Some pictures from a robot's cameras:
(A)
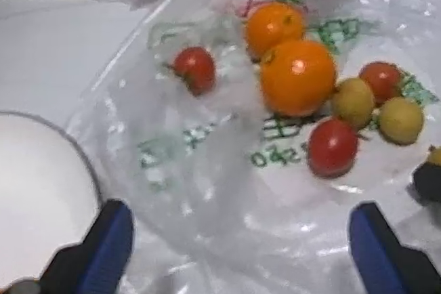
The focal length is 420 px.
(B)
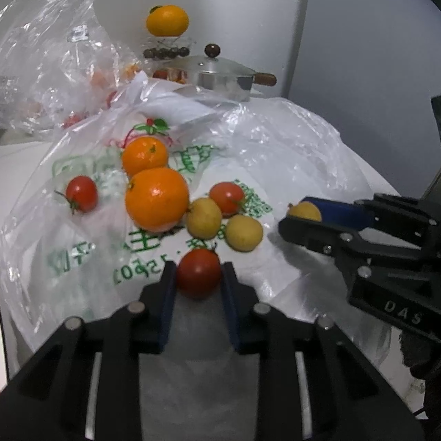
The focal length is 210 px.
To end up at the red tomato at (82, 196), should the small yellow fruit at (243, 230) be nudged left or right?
Left

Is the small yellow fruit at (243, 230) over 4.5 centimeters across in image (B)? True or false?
False

